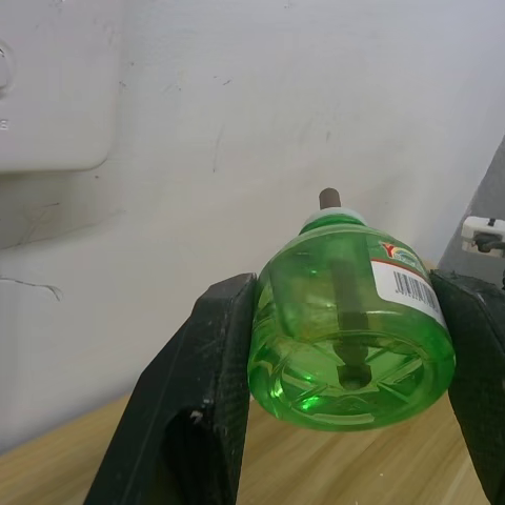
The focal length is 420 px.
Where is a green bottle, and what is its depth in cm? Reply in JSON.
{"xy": [352, 352], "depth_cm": 7.7}
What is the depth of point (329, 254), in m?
0.086
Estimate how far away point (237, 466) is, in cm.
7.1
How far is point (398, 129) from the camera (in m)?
0.382
